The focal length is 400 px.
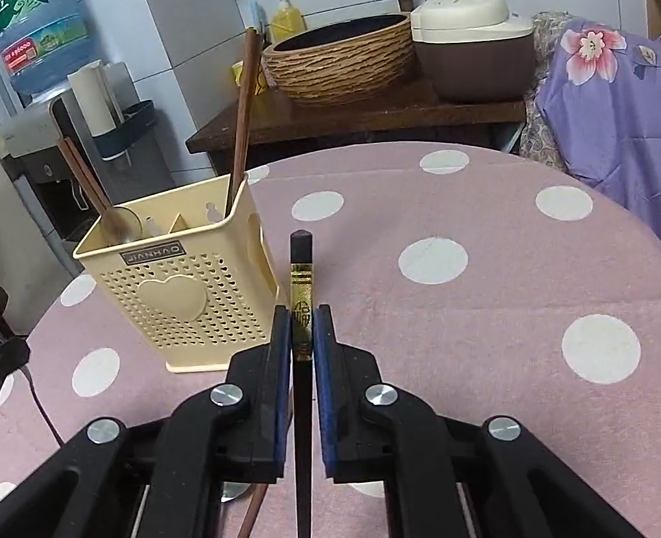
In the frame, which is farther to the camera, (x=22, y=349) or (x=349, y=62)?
(x=349, y=62)

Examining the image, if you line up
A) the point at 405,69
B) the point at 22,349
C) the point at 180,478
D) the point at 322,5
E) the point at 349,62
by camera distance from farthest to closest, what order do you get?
1. the point at 322,5
2. the point at 405,69
3. the point at 349,62
4. the point at 22,349
5. the point at 180,478

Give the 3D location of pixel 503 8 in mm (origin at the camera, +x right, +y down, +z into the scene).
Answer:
(312, -434, 536)

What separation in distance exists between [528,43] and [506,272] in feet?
1.526

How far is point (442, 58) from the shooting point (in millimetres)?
600

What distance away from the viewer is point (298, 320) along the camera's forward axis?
123 mm

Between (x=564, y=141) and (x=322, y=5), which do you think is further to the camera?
(x=322, y=5)

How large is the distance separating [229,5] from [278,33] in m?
0.203

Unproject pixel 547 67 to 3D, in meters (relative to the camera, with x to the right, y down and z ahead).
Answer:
(0.429, -0.366, 0.612)

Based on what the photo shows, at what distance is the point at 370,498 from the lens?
0.234 meters

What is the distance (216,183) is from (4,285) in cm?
102.5

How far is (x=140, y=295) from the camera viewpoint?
284mm

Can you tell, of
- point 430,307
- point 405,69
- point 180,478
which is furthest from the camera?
point 405,69

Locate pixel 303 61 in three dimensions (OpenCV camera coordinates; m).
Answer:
(-0.051, -0.415, 0.724)

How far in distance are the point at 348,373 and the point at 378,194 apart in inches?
16.87

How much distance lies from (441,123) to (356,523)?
66.8 centimetres

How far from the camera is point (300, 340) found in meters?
0.120

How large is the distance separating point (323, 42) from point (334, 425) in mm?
1092

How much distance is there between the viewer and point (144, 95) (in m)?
0.920

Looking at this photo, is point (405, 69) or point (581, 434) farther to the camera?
point (405, 69)

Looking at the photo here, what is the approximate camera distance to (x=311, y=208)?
0.518m

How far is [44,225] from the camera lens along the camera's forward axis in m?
0.982

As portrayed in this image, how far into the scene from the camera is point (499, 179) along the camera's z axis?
1.508ft
